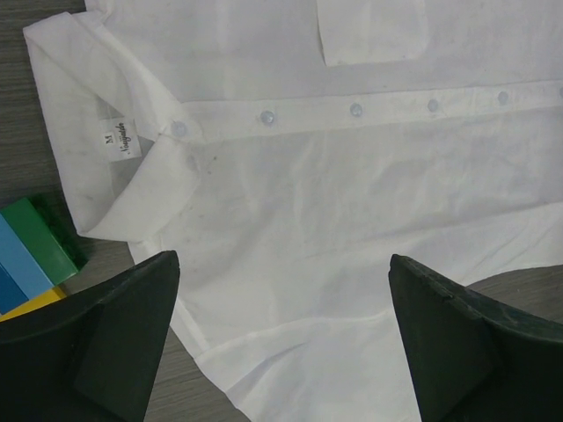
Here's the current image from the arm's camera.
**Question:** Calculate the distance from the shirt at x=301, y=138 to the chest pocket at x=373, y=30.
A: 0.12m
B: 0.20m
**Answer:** A

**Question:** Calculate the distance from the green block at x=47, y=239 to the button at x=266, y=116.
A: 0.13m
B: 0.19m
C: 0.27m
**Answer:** B

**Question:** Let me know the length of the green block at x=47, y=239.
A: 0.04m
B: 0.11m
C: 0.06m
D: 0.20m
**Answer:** C

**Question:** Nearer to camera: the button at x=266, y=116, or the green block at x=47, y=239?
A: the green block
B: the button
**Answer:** A

